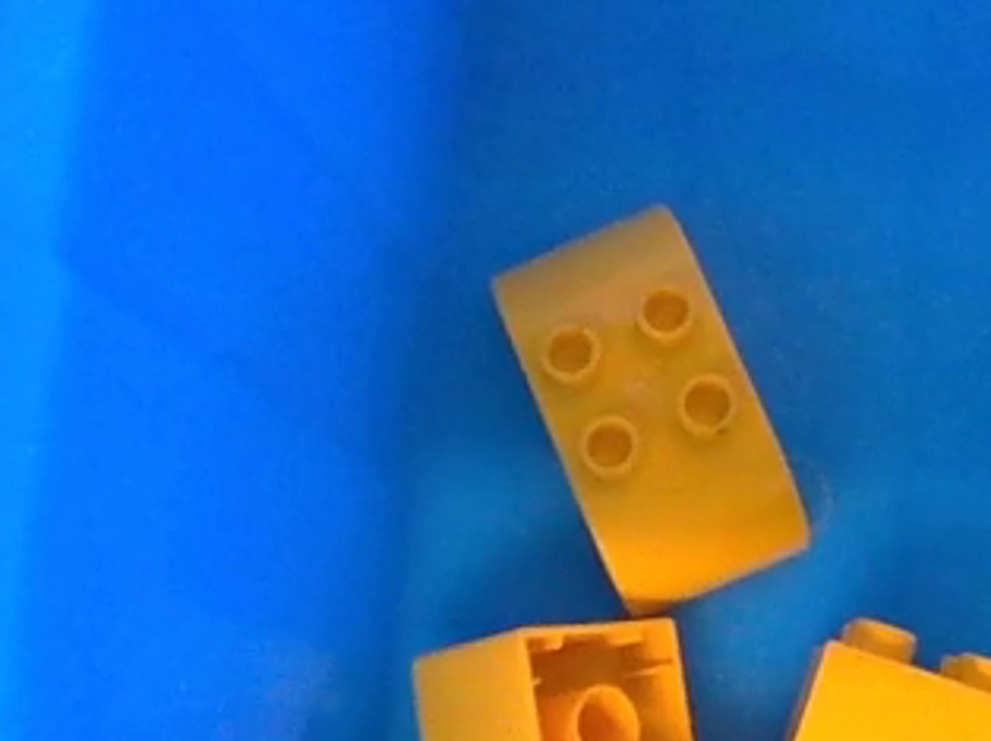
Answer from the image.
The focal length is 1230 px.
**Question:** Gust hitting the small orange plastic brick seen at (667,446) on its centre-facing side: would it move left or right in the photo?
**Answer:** Right

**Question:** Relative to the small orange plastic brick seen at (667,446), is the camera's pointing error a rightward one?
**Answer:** No

